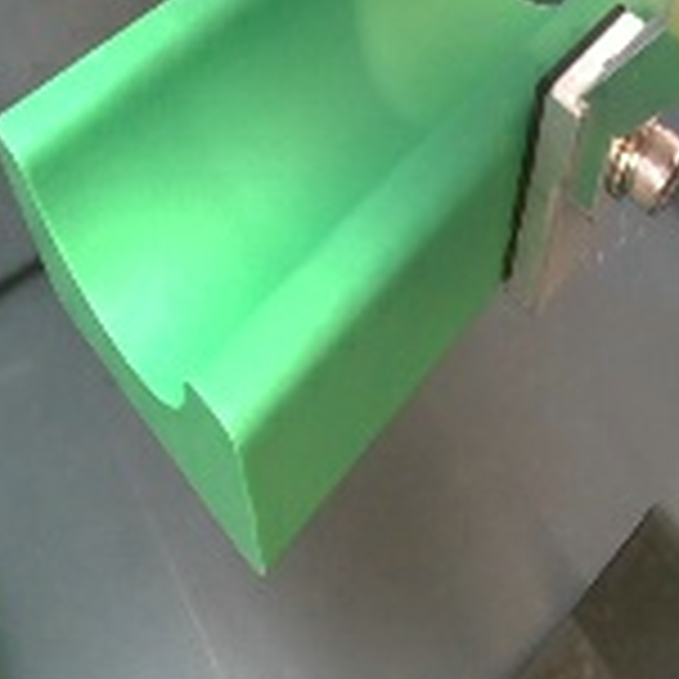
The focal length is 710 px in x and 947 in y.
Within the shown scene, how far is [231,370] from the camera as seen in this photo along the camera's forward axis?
0.096 metres

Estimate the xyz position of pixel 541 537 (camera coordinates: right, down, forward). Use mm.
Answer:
(72, 53, 250)

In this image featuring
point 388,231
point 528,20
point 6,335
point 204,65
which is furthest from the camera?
point 6,335

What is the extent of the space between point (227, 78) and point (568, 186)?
0.215ft

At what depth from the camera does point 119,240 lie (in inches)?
4.97

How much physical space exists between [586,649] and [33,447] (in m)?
0.204

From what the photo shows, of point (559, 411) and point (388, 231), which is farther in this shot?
point (559, 411)

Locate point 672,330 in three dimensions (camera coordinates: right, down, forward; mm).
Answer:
(137, -3, 282)

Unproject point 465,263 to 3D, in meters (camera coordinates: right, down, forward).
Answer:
(0.022, -0.010, 0.123)

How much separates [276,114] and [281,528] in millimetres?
62

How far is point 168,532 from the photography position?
0.839ft

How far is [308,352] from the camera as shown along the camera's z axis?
0.098 m

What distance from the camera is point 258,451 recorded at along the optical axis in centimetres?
9.7

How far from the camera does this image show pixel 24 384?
28.1 centimetres

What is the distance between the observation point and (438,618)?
0.790ft

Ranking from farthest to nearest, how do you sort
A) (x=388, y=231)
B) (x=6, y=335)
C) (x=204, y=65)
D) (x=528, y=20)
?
(x=6, y=335) > (x=528, y=20) > (x=204, y=65) > (x=388, y=231)

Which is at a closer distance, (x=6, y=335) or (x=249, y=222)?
(x=249, y=222)

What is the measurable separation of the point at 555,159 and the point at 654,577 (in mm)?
140

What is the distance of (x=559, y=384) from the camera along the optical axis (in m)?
0.274

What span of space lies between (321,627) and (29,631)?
97 millimetres

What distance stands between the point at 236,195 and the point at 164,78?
0.067 ft

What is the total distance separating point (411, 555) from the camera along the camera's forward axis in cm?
24.9
